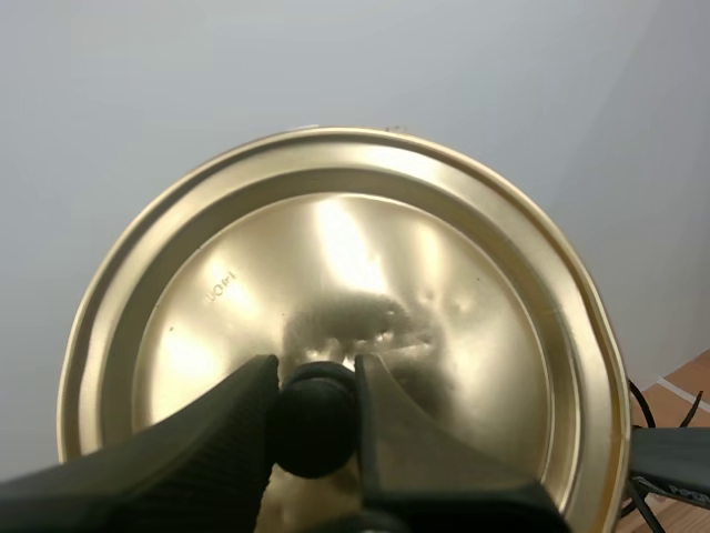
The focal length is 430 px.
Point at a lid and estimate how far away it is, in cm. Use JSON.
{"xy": [318, 243], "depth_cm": 14.3}
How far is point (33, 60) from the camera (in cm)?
32.0
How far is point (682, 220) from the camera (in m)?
0.59
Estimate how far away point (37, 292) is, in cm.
36.9
